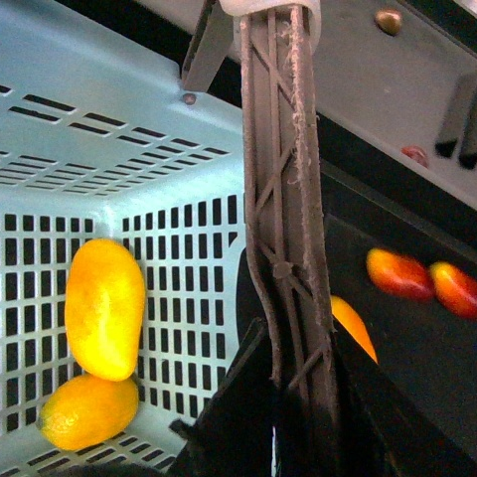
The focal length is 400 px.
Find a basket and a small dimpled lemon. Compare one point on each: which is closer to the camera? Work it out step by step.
Basket: pixel (29, 109), depth ~ 18.2 cm
Small dimpled lemon: pixel (88, 409), depth ~ 30.2 cm
Compare the depths: 18.2 < 30.2
Closer: basket
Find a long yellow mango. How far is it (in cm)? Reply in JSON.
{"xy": [104, 309], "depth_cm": 30.1}
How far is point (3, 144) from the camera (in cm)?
21.5
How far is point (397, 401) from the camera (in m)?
0.069
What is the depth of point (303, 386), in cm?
7.6
